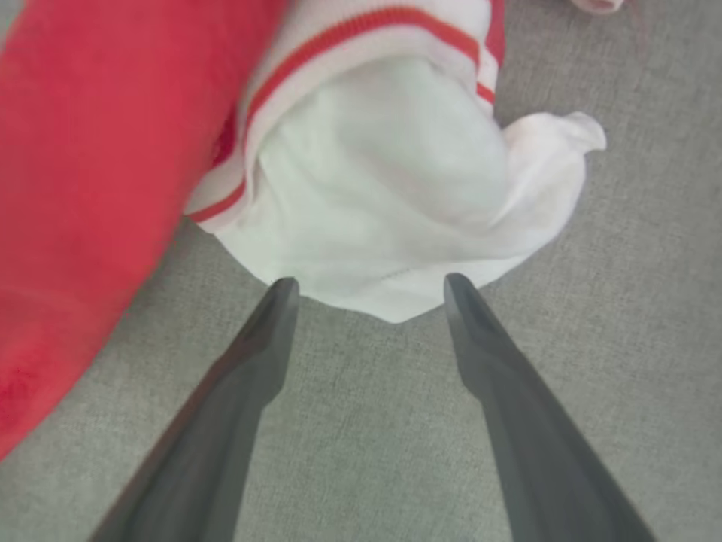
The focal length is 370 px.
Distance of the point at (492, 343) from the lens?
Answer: About 3.0 in.
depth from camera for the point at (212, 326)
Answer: About 5.5 in.
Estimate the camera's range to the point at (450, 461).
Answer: About 5.4 in.
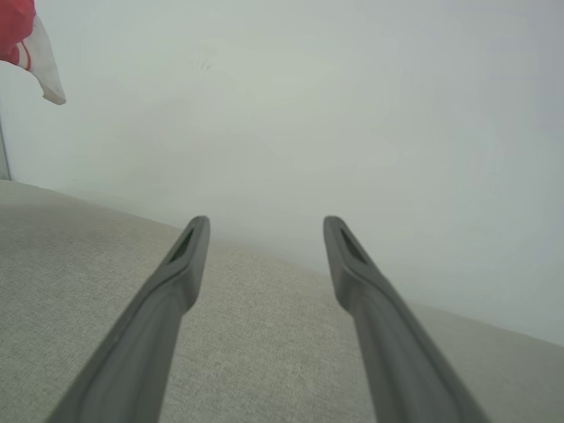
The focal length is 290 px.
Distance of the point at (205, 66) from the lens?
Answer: About 21.4 in.
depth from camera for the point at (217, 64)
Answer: About 21.1 in.
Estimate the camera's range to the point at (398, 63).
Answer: About 18.2 in.
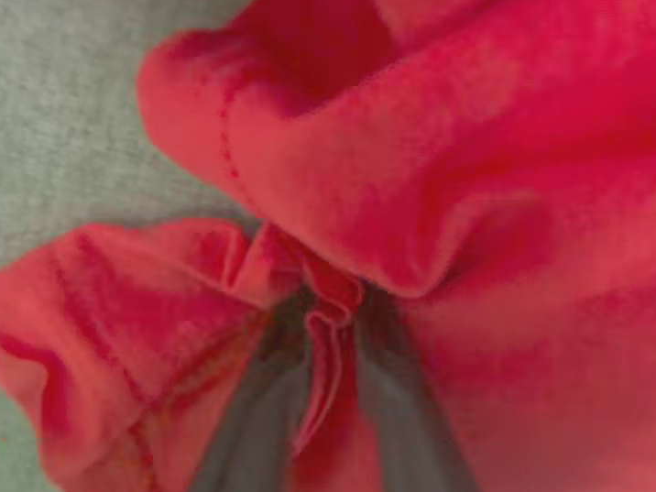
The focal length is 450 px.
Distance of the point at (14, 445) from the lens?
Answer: About 3.7 in.
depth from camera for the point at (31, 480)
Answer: About 3.7 in.
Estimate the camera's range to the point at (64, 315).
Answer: About 3.2 in.
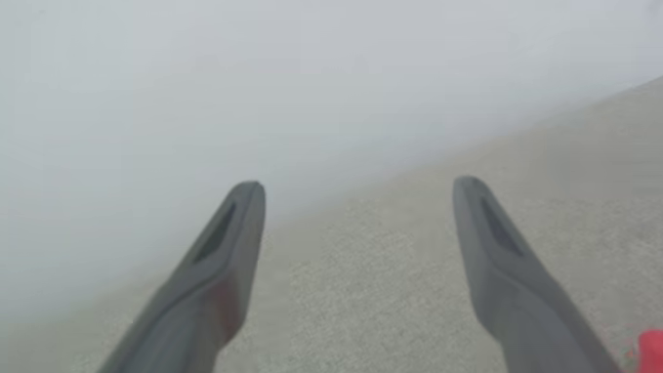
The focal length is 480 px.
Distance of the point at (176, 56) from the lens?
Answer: About 19.4 in.
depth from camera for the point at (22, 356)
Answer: About 13.6 in.
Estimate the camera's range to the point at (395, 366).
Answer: About 10.7 in.
